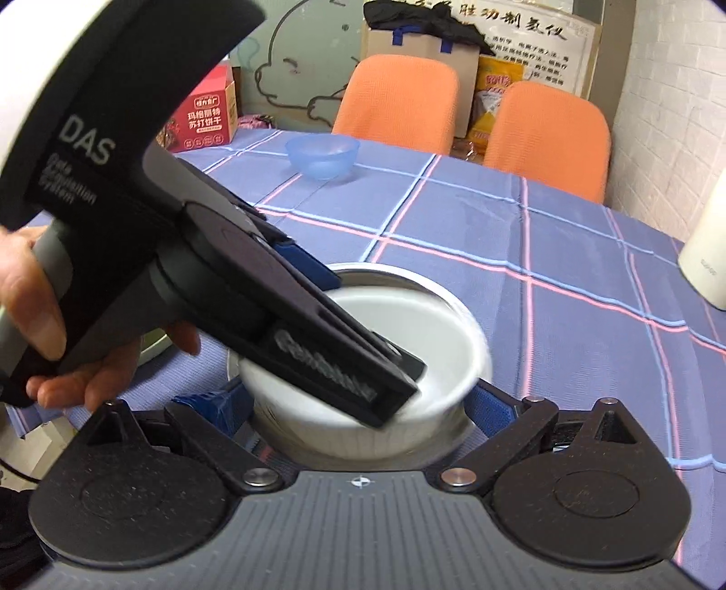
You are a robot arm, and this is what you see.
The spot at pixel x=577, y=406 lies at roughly 203 mm from the camera.
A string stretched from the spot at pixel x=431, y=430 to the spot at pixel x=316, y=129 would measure 1714 mm.
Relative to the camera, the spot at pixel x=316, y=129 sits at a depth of 1561 mm.
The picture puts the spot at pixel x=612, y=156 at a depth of 945 mm.
